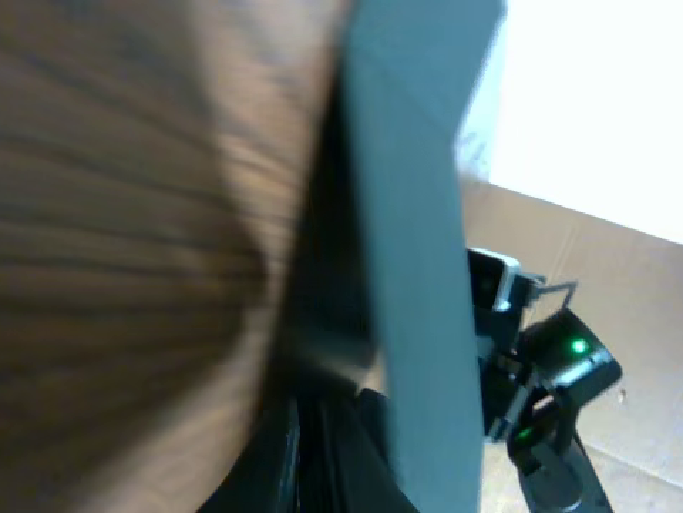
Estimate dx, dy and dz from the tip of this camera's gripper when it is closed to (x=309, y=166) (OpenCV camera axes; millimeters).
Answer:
(0, -54, 8)

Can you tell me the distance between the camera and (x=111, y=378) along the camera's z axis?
0.07 meters

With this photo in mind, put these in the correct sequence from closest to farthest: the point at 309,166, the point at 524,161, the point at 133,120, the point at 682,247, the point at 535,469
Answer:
the point at 133,120 < the point at 309,166 < the point at 535,469 < the point at 524,161 < the point at 682,247

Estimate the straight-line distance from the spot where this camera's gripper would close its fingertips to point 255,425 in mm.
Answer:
49

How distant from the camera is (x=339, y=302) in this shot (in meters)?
0.18

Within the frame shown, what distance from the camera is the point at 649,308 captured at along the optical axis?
882mm

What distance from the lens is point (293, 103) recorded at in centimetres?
8.5

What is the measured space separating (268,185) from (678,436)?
41.16 inches

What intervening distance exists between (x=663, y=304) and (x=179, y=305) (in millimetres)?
1012

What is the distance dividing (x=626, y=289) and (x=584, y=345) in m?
0.61

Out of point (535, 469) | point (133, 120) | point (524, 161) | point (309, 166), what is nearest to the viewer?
point (133, 120)

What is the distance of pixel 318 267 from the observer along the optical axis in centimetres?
13.5

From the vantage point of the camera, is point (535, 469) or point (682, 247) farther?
point (682, 247)

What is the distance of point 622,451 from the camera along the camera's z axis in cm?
88.5

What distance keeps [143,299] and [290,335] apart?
7.4 cm

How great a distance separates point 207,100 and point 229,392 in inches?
2.80

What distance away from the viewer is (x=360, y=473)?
0.06 m

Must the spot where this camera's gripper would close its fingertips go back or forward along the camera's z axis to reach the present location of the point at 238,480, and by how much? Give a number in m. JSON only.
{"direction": "back", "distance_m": 0.035}

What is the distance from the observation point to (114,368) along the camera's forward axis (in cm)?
6.5

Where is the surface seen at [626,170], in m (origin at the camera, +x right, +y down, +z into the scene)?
(0.364, -0.110, 0.611)

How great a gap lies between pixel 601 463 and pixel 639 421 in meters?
0.11

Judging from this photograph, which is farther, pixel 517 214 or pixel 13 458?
pixel 517 214

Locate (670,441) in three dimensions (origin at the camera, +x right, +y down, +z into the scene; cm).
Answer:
(59.3, 33.3, 86.5)

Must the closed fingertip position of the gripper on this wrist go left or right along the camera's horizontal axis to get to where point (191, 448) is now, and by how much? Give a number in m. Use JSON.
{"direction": "left", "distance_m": 0.026}

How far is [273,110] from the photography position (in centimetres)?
8.0

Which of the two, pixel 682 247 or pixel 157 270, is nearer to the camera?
pixel 157 270

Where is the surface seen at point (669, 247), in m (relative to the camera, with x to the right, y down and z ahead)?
(0.596, -0.017, 0.875)
